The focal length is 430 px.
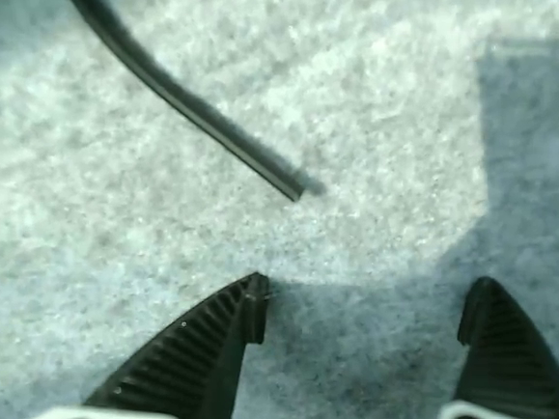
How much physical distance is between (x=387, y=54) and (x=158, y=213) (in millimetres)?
62

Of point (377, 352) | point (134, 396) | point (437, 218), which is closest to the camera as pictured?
point (134, 396)

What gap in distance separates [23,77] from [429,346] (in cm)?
11.7

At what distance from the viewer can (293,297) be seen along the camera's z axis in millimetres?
113

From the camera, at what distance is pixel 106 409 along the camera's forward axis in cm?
7.3

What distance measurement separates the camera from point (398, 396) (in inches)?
5.04

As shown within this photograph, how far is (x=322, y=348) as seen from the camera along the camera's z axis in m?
0.121

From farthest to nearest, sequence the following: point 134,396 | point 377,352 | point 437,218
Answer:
point 377,352
point 437,218
point 134,396

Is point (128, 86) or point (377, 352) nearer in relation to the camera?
point (128, 86)

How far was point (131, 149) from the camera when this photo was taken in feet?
0.318

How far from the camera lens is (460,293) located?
10.9 cm

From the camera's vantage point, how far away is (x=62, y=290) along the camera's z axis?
0.376 feet

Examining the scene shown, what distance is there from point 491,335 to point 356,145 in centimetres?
4.9

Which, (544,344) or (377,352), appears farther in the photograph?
(377,352)

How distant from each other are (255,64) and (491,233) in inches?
2.60

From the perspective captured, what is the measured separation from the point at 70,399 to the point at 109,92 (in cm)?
9.6

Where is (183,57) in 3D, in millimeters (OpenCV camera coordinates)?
(-19, -31, 88)

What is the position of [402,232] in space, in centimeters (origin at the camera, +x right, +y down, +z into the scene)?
(2.9, 0.5, 10.2)

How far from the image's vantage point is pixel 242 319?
10.1cm

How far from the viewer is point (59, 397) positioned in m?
0.135

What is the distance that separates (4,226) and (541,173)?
0.407ft

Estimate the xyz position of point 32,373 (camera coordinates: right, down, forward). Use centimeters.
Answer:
(-7.1, 4.7, 13.0)

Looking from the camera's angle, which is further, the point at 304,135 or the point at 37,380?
the point at 37,380
